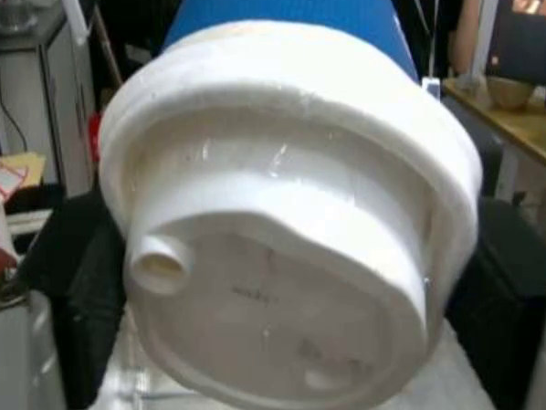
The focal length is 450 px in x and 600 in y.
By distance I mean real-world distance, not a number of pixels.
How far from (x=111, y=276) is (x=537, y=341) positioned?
0.086 metres

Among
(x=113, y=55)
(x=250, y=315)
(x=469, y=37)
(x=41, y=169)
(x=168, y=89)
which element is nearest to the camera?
(x=168, y=89)

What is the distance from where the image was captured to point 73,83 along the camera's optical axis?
6.465 feet

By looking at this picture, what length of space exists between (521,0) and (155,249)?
1.284 meters

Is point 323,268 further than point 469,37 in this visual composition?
No

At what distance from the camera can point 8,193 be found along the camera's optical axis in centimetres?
104.4

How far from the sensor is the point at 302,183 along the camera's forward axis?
76 mm

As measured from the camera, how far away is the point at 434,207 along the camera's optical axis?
85 millimetres

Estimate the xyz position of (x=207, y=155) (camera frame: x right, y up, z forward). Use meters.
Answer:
(-0.012, 0.007, 0.078)

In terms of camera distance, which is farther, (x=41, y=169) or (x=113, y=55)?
(x=113, y=55)

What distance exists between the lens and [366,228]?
7.9 centimetres

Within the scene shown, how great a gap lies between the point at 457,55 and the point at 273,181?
1.983 metres

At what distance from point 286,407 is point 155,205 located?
2.07 inches

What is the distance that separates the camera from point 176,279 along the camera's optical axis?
8.8 centimetres

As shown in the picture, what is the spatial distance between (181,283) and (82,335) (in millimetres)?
20

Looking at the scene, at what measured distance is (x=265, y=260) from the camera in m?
0.085

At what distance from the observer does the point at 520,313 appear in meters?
0.086

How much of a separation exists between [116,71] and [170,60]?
2.512m

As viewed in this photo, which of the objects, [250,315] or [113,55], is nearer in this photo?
[250,315]

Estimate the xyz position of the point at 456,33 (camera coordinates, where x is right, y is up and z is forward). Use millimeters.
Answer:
(739, 524, 1824)

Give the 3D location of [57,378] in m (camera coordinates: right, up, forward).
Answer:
(-0.039, -0.024, 0.079)

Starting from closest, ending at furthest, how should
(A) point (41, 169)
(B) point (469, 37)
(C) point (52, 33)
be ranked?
(A) point (41, 169)
(C) point (52, 33)
(B) point (469, 37)

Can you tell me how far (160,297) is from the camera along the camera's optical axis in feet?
0.316
